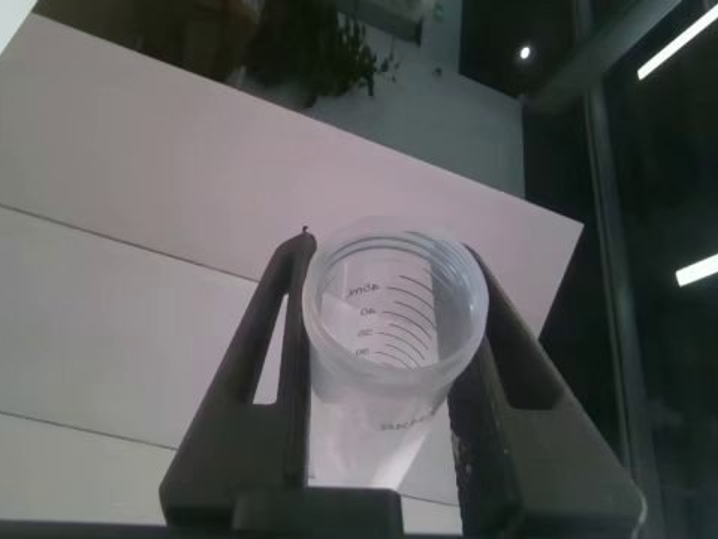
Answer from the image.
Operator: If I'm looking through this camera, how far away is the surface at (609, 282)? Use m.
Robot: 3.842 m
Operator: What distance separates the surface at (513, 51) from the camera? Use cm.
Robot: 464.5 cm
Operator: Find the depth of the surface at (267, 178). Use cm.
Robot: 110.2 cm
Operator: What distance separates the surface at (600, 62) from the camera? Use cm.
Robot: 420.4 cm
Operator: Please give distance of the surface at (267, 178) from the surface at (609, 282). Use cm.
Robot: 349.1 cm
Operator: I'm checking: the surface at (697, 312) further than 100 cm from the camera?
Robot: Yes
